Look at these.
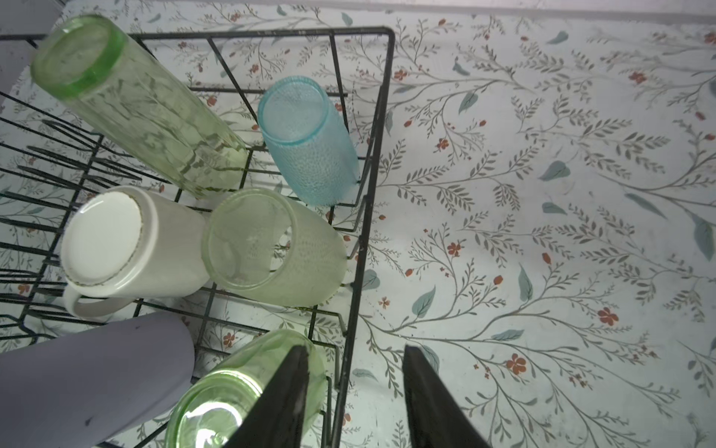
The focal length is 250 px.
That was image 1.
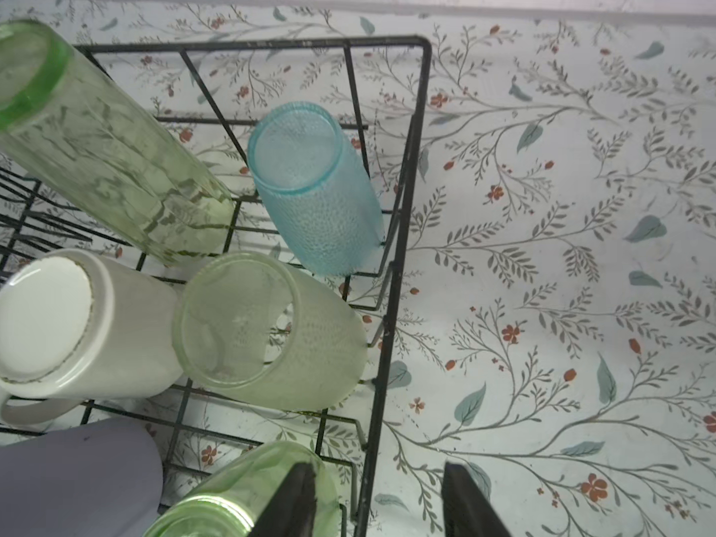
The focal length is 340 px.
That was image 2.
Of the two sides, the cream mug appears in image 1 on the left.
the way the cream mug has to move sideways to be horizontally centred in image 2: right.
